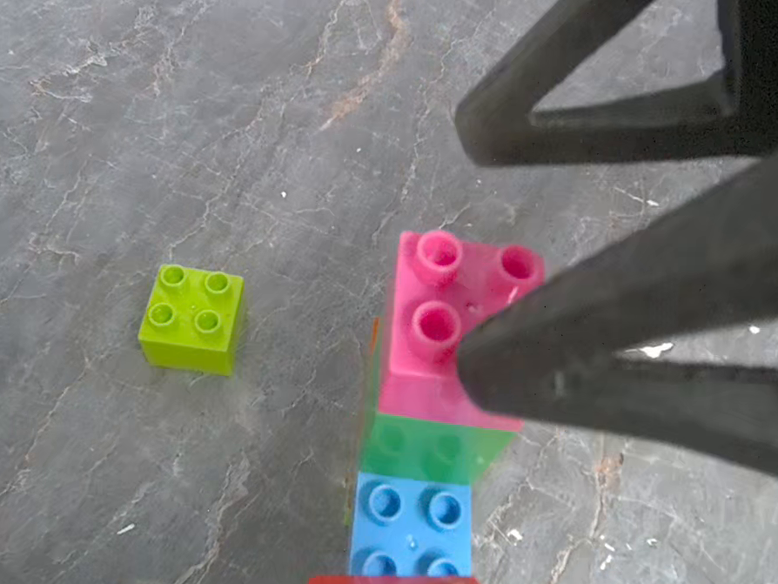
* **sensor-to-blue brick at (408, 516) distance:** 0.134 m.
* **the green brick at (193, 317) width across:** 0.034 m.
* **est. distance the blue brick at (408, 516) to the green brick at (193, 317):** 0.121 m.
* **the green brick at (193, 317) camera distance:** 0.215 m.
